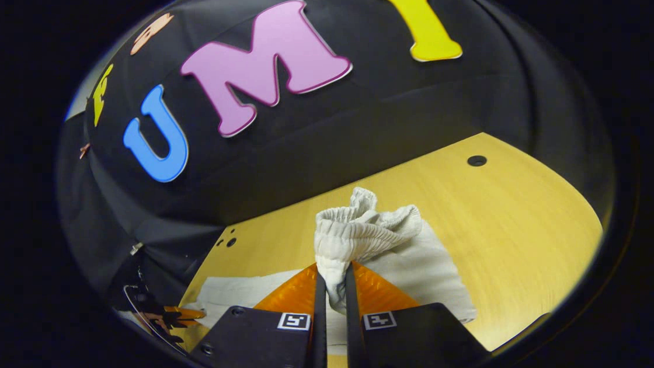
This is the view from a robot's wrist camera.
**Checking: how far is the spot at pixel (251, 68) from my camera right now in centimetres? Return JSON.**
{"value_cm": 35.1}

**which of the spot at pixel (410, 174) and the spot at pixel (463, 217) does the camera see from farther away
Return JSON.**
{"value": "spot at pixel (410, 174)"}

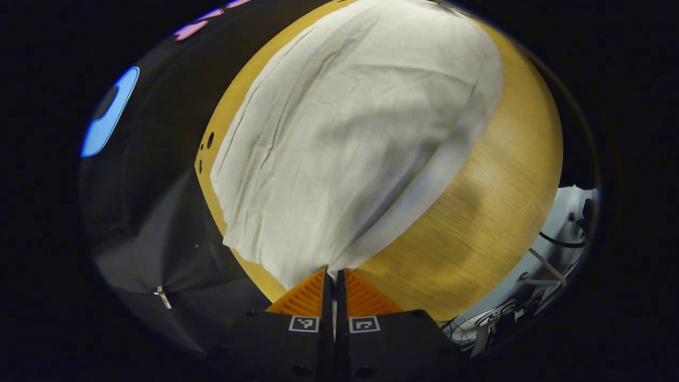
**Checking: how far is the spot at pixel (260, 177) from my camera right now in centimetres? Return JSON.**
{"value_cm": 20.5}

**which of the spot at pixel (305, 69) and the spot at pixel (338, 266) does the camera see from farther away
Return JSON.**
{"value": "spot at pixel (305, 69)"}

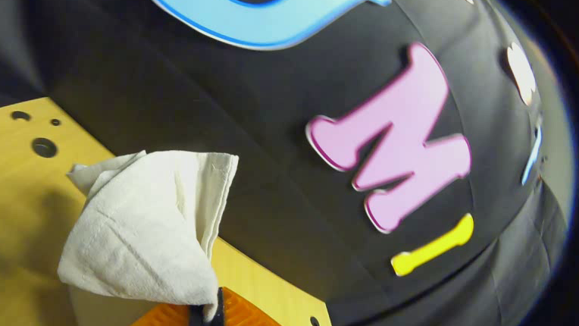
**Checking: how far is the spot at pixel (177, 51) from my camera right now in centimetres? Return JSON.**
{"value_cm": 28.7}

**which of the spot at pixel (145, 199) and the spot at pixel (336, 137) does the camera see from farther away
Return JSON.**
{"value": "spot at pixel (336, 137)"}

